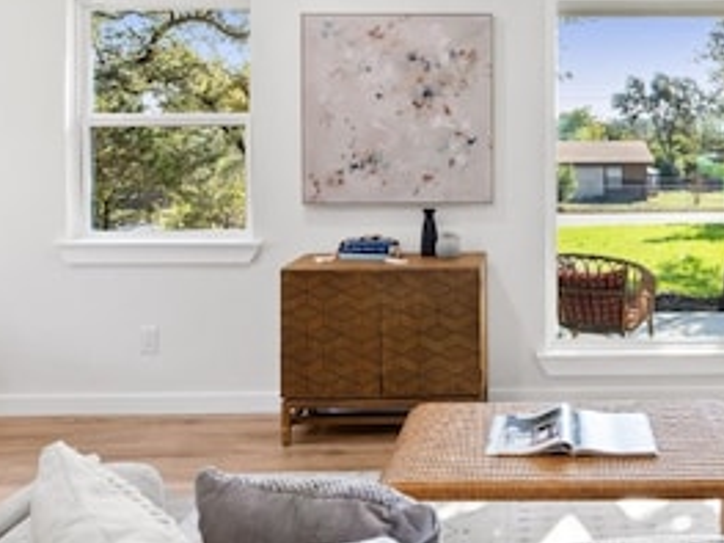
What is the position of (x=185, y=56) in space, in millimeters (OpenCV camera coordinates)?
(-837, -1076, 4370)

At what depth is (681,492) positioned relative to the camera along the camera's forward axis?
6.77 ft

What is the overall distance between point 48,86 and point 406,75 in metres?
1.71

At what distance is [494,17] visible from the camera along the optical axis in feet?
12.7

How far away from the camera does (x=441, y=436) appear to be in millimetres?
2547

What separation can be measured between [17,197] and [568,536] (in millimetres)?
3078

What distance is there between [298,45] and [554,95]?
1.25 m

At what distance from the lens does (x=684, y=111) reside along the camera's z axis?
393cm

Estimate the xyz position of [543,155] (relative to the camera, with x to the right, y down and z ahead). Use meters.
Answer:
(0.87, -0.55, 3.92)

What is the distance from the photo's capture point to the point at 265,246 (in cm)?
428

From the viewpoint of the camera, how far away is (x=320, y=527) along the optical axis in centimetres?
124

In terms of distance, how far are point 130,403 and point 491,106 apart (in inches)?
87.4

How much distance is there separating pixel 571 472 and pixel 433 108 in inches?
86.8

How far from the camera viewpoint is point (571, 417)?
99.5 inches

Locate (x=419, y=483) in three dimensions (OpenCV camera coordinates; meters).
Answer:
(0.16, 0.53, 2.23)

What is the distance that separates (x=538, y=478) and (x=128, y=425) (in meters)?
2.59

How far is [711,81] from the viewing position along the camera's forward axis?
388cm

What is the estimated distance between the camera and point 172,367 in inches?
174
